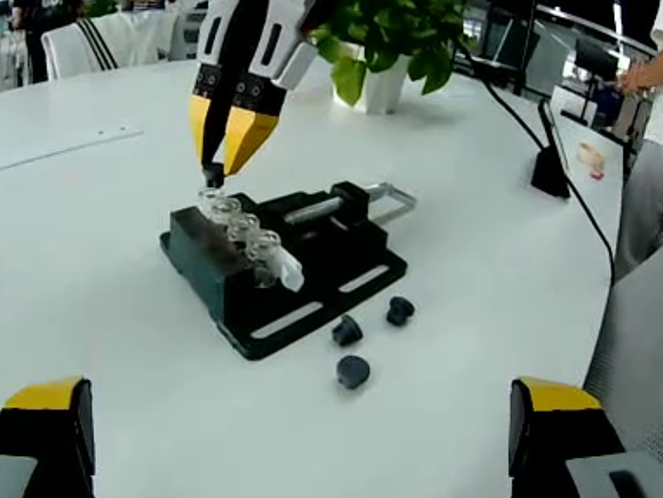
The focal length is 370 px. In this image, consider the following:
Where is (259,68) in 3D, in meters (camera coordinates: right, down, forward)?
(-0.040, -0.104, 0.191)

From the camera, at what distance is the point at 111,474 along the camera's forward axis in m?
0.130

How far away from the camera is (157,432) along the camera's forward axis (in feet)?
0.512

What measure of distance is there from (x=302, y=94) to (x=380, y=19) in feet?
0.862

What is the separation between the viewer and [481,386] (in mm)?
215

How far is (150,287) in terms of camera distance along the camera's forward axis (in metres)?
0.238

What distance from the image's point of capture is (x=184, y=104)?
59.1 centimetres

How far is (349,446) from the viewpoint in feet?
0.567

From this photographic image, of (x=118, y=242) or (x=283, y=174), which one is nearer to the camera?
(x=118, y=242)

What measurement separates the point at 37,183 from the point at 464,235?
18.99 inches

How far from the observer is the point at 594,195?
0.570 m

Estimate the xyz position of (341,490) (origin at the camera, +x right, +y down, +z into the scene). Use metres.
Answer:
(0.008, 0.118, 0.152)

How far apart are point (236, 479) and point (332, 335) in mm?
109

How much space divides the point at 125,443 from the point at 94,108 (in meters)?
0.621

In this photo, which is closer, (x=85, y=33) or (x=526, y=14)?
(x=85, y=33)

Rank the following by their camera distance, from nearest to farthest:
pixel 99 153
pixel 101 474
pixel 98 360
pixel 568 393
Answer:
1. pixel 568 393
2. pixel 101 474
3. pixel 98 360
4. pixel 99 153

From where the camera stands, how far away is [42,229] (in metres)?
0.259

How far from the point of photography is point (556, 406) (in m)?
0.086

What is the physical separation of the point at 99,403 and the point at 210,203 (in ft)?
0.494

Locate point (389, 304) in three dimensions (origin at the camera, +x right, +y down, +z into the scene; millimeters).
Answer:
(42, 39, 258)

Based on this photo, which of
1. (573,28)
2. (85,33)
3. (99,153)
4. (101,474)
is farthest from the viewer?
(573,28)

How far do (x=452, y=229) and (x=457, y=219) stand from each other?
3.0 cm

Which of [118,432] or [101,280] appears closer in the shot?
[118,432]
